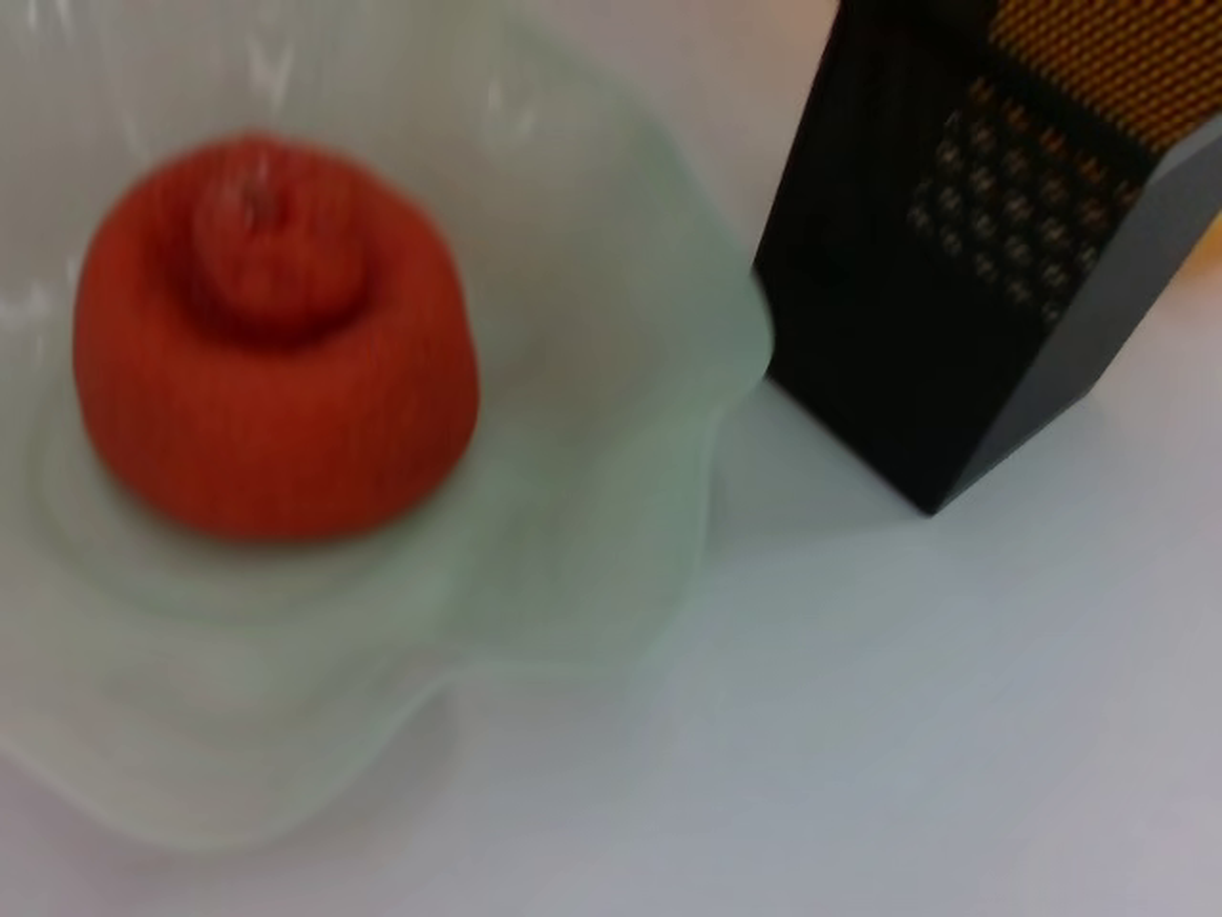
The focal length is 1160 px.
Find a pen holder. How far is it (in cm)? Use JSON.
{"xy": [955, 289], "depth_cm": 23.8}
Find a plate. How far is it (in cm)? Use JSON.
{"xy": [573, 554], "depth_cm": 24.1}
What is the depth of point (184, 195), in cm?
24.1
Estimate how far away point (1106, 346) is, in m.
0.276
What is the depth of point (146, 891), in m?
0.212
